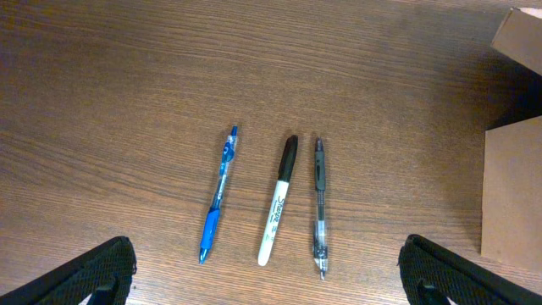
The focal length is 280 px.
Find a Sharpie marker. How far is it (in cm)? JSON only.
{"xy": [290, 148], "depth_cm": 28.8}
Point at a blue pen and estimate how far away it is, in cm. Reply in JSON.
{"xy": [213, 215], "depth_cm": 27.7}
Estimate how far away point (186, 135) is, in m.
0.300
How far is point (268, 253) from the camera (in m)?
0.273
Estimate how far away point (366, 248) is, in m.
0.282
